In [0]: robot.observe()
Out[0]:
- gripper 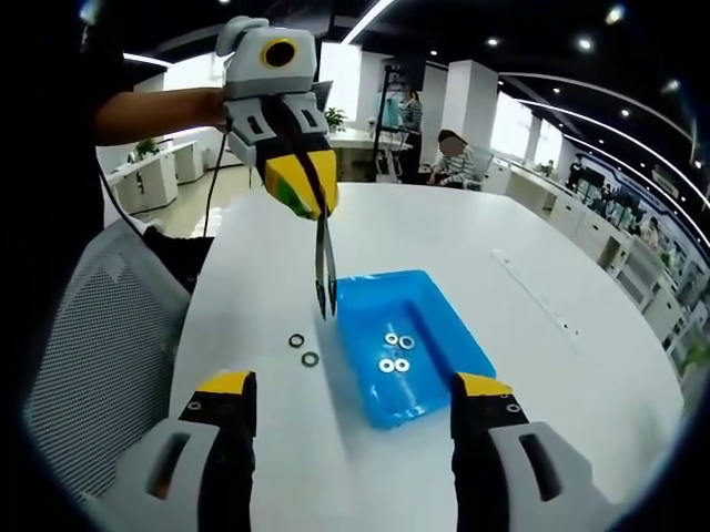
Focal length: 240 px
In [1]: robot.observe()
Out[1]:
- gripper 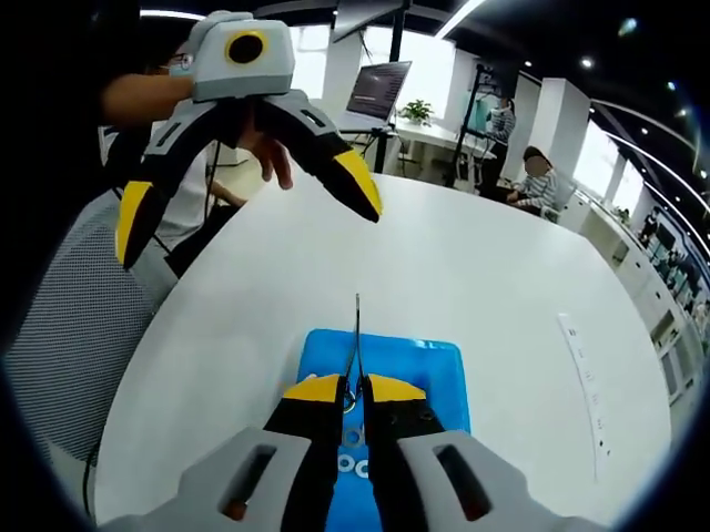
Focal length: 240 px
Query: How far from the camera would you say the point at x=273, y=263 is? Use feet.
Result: Approximately 1.0 feet
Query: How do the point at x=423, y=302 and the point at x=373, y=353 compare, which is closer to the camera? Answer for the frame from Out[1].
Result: The point at x=373, y=353
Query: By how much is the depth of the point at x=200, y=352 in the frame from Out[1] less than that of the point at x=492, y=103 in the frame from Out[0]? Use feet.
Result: 9.4 feet
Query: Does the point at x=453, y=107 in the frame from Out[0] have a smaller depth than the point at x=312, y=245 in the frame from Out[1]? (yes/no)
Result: No
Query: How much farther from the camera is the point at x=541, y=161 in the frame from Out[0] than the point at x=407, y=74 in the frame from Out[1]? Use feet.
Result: 11.1 feet
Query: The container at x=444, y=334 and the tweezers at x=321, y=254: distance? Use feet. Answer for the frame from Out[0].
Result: Approximately 0.6 feet
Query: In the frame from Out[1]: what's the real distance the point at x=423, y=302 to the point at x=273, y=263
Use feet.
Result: Approximately 0.7 feet
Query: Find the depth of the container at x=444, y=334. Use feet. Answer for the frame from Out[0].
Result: Approximately 0.8 feet
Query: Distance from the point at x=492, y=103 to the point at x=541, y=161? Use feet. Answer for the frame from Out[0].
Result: Approximately 7.0 feet
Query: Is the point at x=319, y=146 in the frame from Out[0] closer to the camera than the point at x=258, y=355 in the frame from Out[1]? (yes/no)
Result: Yes
